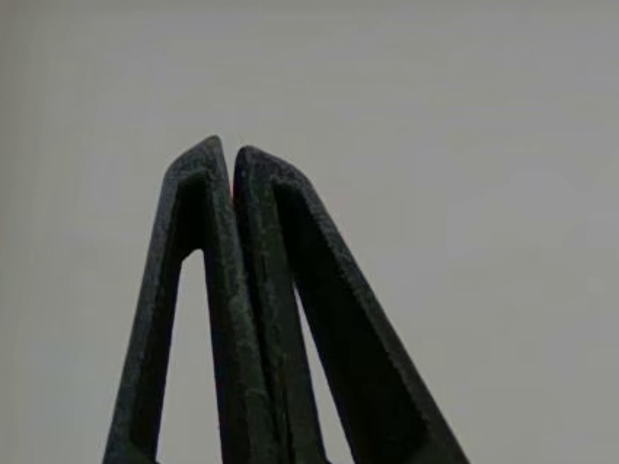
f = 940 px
distance from camera to the counter seen at column 516, row 127 (cm)? A rough figure will do.
35
Could you tell me how far apart the surface at column 412, row 313 and the counter seen at column 516, row 127 really are (cm)? A rough figure will do.
9
If I drew a straight line from the surface at column 18, row 176 to the surface at column 35, row 128, how long would it be (cm)? A rough figure will do.
2
From this vantage point, how far off is the surface at column 35, row 128 (cm)? A rough figure will do.
32
Where along the depth axis is the surface at column 606, row 204, counting from the camera (cm)? A rough figure will do.
33
Could you estimate how far the surface at column 28, row 186 is from the camera (cm)? A rough figure will do.
31
Please tell me whether the surface at column 18, row 176 or the surface at column 195, row 40 is farther from the camera.
surface at column 195, row 40
